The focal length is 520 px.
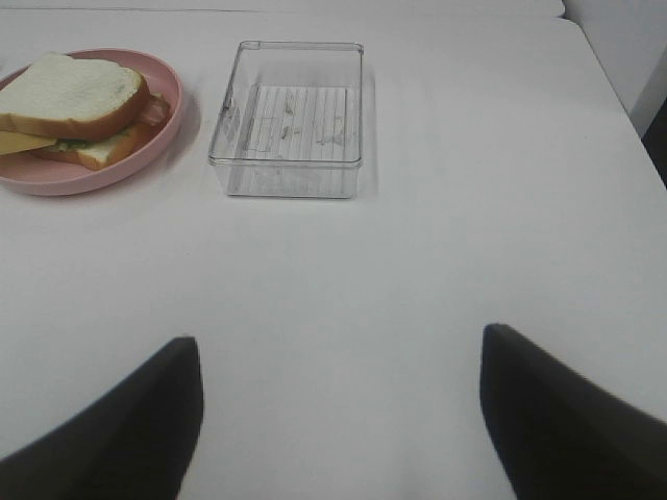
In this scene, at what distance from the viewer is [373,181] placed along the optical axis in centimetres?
49.1

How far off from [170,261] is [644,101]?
49.1 cm

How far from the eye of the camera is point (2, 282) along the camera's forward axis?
0.42 meters

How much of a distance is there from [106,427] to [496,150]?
0.49 meters

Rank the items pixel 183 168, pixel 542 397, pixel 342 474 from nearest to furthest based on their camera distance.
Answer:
pixel 542 397 < pixel 342 474 < pixel 183 168

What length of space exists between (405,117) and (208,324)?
30.1 cm

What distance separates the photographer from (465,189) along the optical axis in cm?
48.4

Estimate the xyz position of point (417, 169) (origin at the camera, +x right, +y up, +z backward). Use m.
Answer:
(0.081, 0.059, -0.502)

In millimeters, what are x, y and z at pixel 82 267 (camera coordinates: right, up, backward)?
(-205, -30, -430)

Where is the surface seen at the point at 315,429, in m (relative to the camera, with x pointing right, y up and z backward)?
(-0.012, -0.131, -0.344)

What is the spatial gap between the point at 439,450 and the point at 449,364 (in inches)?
2.39

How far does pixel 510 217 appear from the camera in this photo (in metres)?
0.46

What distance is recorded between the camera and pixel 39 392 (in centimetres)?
36.2

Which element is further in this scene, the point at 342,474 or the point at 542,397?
the point at 342,474

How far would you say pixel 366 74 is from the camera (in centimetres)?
60.1

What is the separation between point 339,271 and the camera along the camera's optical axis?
42.6cm

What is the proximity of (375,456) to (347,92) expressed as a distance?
0.39m

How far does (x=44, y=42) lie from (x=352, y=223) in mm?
473

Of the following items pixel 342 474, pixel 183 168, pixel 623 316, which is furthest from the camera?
pixel 183 168

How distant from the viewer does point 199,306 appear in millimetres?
405

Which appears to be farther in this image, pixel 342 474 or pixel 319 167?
pixel 319 167

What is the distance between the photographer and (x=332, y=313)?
1.313ft

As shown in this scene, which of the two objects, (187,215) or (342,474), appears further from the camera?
(187,215)
